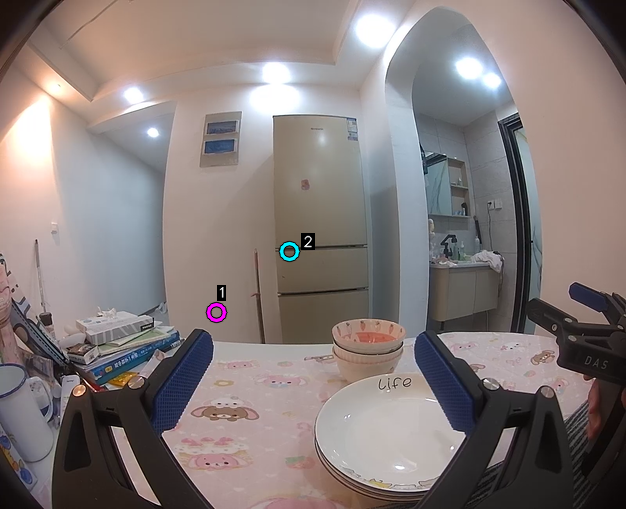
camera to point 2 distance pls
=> 131 centimetres
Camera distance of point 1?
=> 173 centimetres
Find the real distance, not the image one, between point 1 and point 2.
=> 87 centimetres
